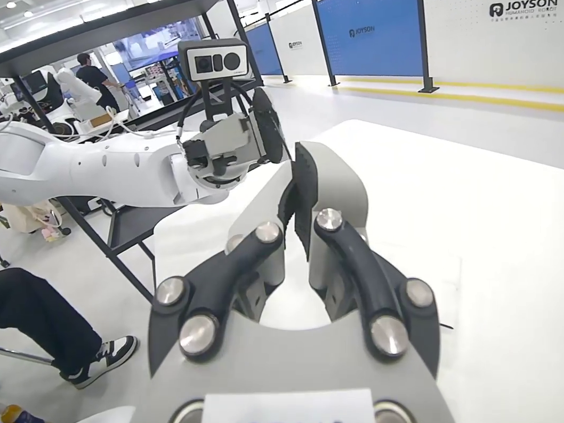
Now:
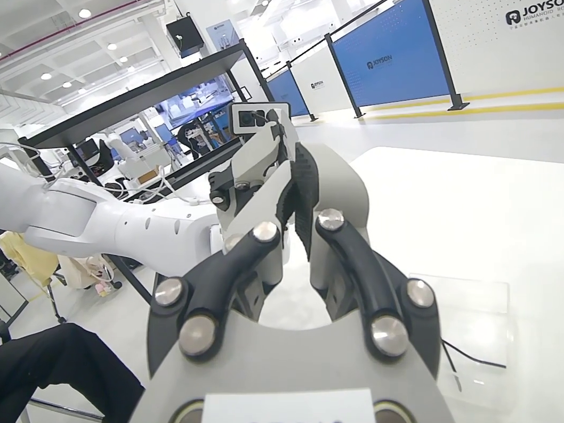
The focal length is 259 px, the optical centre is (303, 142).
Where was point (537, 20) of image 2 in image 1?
[518, 16]
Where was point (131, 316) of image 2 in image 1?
[82, 262]
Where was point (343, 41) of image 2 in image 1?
[327, 3]
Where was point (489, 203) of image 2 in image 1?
[451, 185]
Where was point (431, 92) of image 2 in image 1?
[406, 71]
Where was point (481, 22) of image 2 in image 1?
[466, 9]
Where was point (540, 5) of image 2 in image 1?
[523, 3]
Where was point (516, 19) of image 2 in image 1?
[499, 12]
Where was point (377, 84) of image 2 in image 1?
[356, 53]
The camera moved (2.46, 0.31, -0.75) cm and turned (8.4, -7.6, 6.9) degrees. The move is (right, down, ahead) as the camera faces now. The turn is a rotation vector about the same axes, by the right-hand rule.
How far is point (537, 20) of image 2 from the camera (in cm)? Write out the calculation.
Match in image 1: (518, 16)
Lens distortion: too large to triangulate
Depth ≈ 115.5 cm
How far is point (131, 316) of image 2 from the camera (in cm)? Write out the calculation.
Match in image 1: (82, 262)
Lens distortion: too large to triangulate
Depth ≈ 144.5 cm
